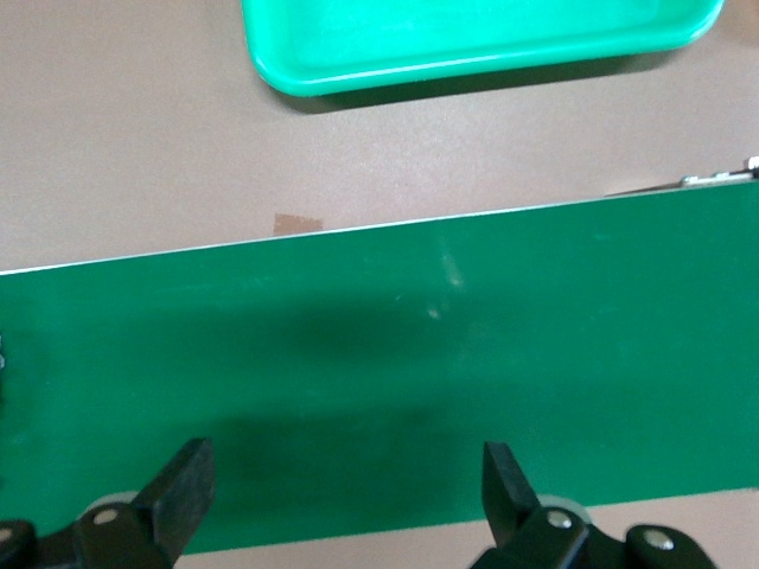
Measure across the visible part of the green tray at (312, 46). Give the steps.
Physical size ≈ 22.6 cm
Edge pixels: (249, 48), (674, 48)
Size in the image = 674 - 249 = 425 px
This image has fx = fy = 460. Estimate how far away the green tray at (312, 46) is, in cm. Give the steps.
Distance from the camera = focal length * physical size / size in the image = 460 * 22.6 / 425 = 24.5 cm
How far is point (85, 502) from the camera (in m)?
0.223
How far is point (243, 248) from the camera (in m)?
0.209
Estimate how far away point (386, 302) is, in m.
0.212
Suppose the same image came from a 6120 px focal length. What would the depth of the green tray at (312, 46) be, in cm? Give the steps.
Distance from the camera = focal length * physical size / size in the image = 6120 * 22.6 / 425 = 325.4 cm
